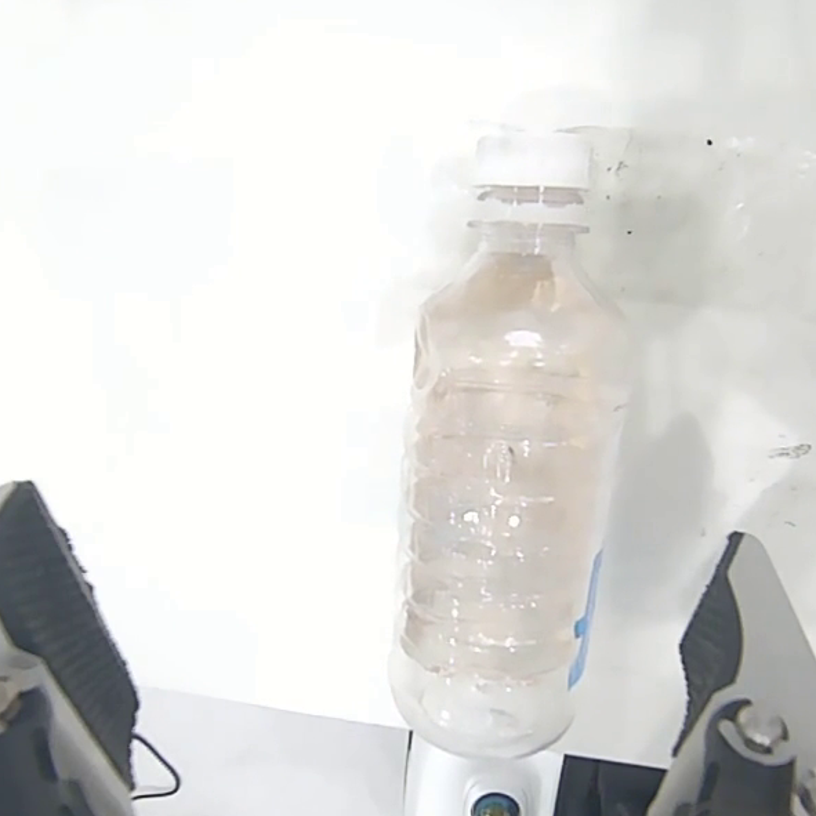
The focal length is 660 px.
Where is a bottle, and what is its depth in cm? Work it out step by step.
Position in the image: (519, 355)
Endpoints: (485, 755), (545, 134)
Apparent size = sqrt((545 - 485)**2 + (755 - 134)**2) = 624 px
Real size ~ 17.6 cm
Distance = focal length * real size / apparent size = 660 * 17.6 / 624 = 18.6 cm
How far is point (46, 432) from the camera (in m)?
0.254
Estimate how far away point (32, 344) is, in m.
0.239
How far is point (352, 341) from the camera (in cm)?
22.3
